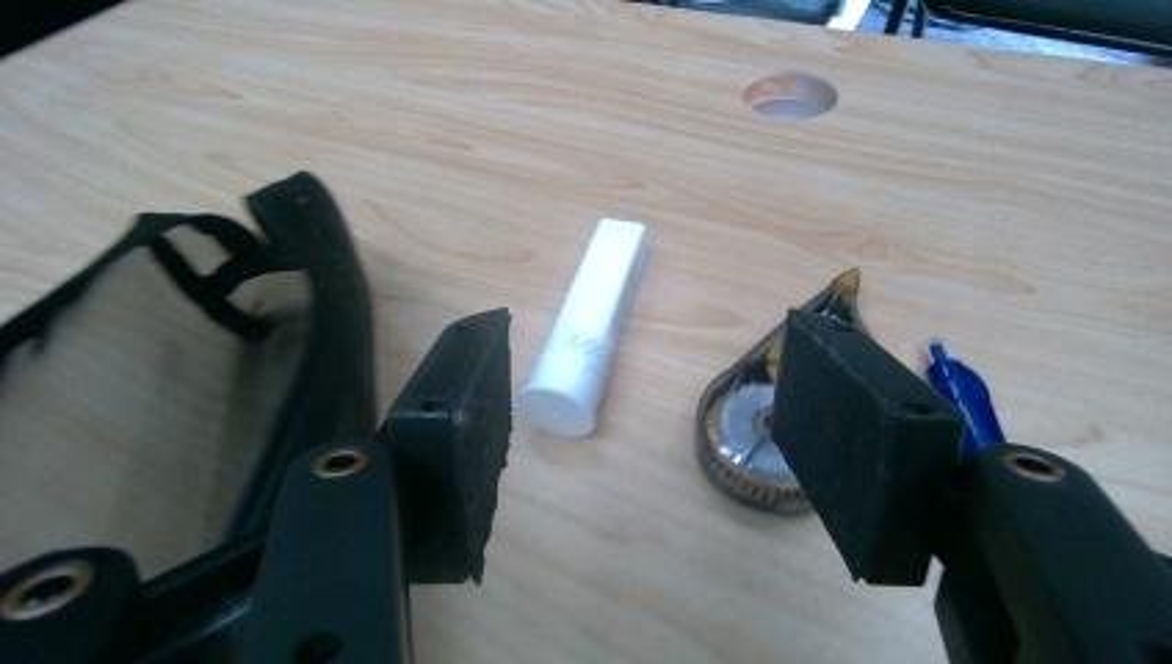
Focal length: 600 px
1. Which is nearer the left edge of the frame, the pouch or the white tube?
the pouch
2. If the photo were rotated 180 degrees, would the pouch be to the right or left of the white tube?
right
